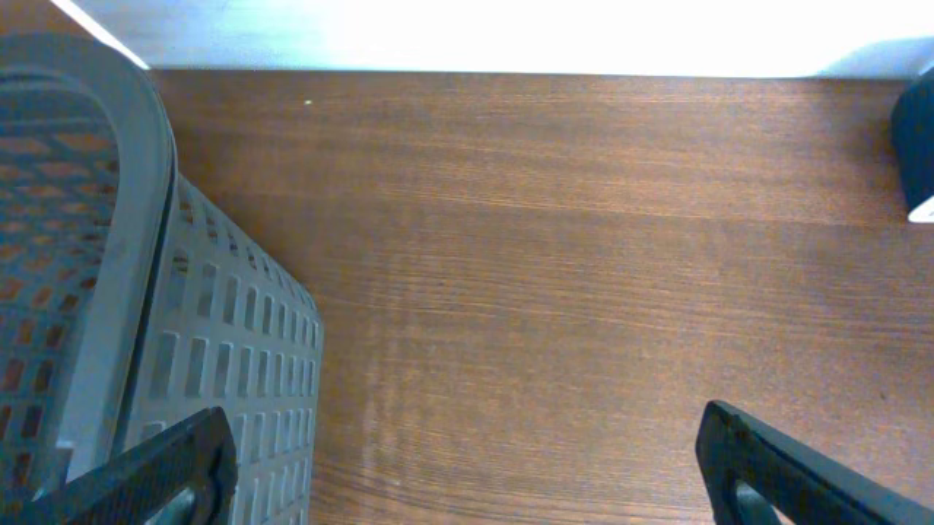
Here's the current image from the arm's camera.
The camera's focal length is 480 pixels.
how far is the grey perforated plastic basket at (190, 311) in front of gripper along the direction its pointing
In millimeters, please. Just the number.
113
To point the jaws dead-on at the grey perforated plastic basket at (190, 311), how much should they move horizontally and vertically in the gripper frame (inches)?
5.0 left, 1.7 down
